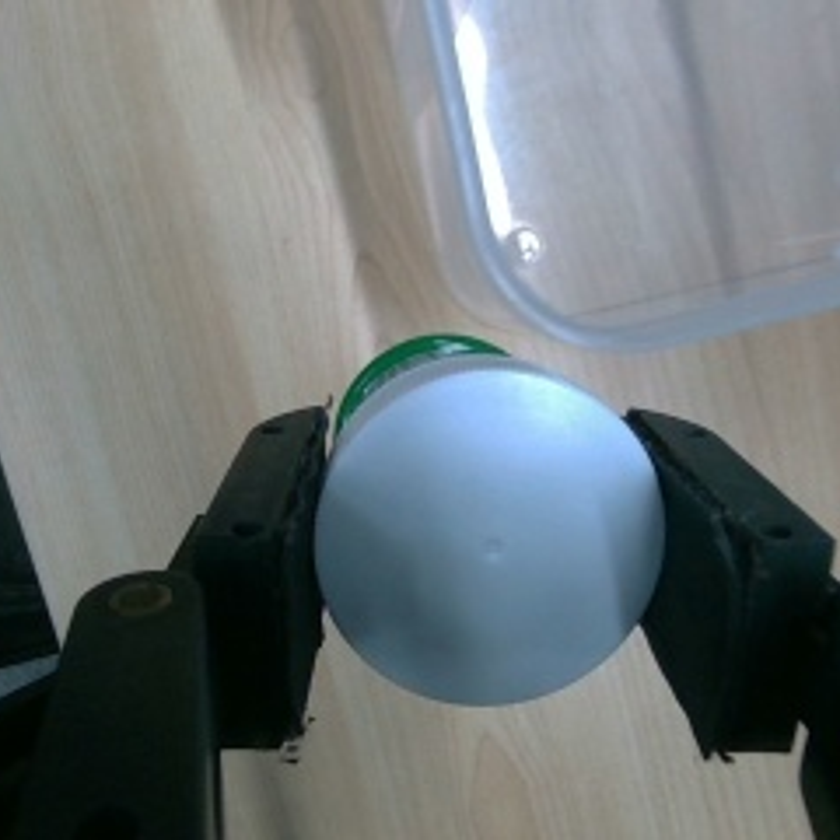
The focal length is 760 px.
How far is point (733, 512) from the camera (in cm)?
7.5
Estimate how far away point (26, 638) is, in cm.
39.9
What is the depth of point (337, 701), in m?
0.27
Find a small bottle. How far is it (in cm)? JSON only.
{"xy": [488, 512], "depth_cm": 8.2}
